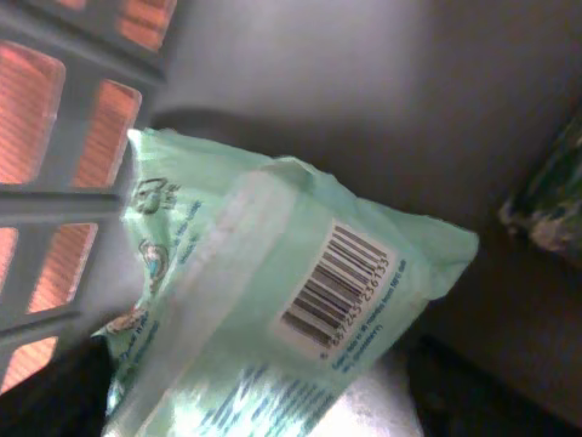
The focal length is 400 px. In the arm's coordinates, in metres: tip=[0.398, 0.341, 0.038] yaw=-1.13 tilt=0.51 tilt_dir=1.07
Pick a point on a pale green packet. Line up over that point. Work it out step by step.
Pale green packet: at (239, 356)
Going straight down, the gripper lands at: (254, 358)
Error right in the image: about -0.001 m
Error up in the image: about 0.004 m
Image right, in the arm's axes = (cos(yaw), sin(yaw)) = (cos(-1.13), sin(-1.13)) = (0.427, -0.904)
Image up, in the arm's axes = (-sin(yaw), cos(yaw)) = (0.904, 0.427)
Move = error right * image right + error up * image up = -0.001 * (0.427, -0.904) + 0.004 * (0.904, 0.427) = (0.003, 0.003) m
Target = tip + move = (0.398, 0.341) + (0.003, 0.003) = (0.401, 0.344) m
Distance to move = sqrt(0.003^2 + 0.003^2) = 0.004 m
Lined up before the move (within 0.02 m)? 0.004 < 0.02, so yes
